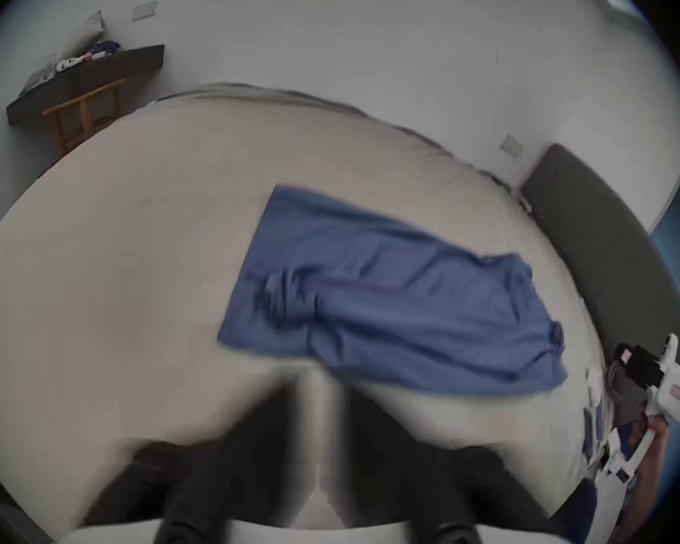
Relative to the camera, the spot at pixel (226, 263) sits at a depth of 0.239 meters.
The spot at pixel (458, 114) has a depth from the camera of 0.925 meters.
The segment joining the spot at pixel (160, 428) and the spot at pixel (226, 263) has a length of 0.185 meters.
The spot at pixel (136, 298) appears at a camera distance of 0.175 meters.
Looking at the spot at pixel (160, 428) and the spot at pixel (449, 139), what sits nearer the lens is the spot at pixel (160, 428).
